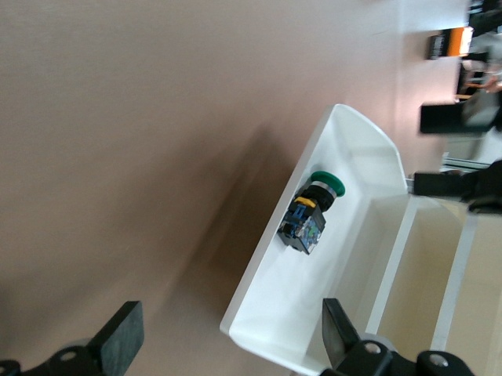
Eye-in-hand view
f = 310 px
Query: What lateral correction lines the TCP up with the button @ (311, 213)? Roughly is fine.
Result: Right: 0.07 m.
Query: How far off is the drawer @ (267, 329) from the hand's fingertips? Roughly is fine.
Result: 0.19 m.
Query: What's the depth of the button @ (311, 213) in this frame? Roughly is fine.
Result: 0.29 m.
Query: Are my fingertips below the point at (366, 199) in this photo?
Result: Yes.
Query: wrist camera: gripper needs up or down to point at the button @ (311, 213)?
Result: Up.
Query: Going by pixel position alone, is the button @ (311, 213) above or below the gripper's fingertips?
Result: Above.
